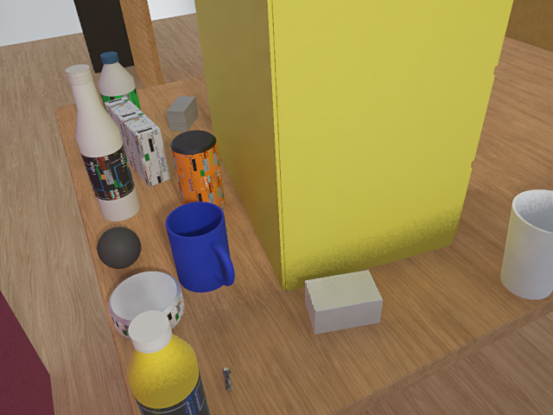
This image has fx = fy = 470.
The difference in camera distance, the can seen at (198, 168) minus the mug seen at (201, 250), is 0.103 m.
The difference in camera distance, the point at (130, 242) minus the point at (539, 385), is -0.791 m.
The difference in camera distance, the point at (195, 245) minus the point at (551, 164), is -0.245 m.
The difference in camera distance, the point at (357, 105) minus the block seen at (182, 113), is -0.457 m.
